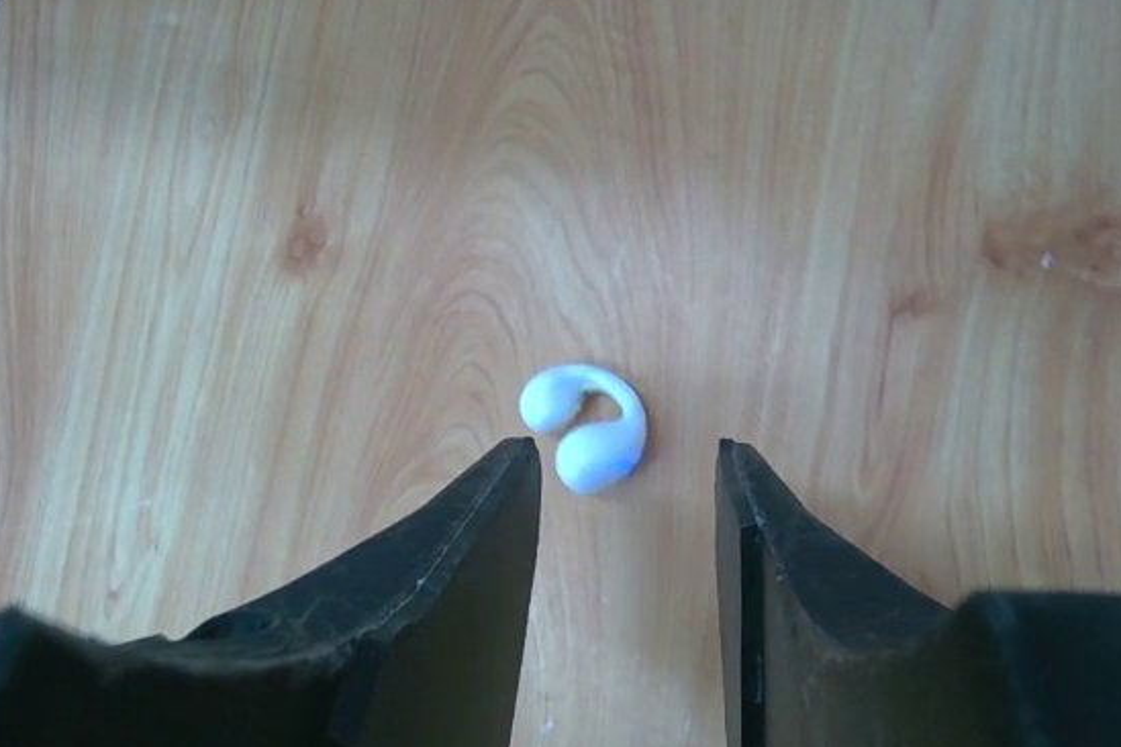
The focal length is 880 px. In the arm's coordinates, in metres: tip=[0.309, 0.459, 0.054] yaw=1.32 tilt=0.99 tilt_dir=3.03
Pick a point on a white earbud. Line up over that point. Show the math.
White earbud: at (603, 447)
Going straight down, the gripper lands at: (659, 463)
Error right in the image: about -0.010 m
Error up in the image: about 0.003 m
Image right, in the arm's axes = (cos(yaw), sin(yaw)) = (cos(1.32), sin(1.32)) = (0.248, 0.969)
Image up, in the arm's axes = (-sin(yaw), cos(yaw)) = (-0.969, 0.248)
Move = error right * image right + error up * image up = -0.010 * (0.248, 0.969) + 0.003 * (-0.969, 0.248) = (-0.005, -0.009) m
Goal = tip + move = (0.309, 0.459) + (-0.005, -0.009) = (0.304, 0.450) m
Distance to move = sqrt((-0.005)^2 + (-0.009)^2) = 0.010 m
Lined up to begin with (within 0.02 m)? 0.010 < 0.02, so yes
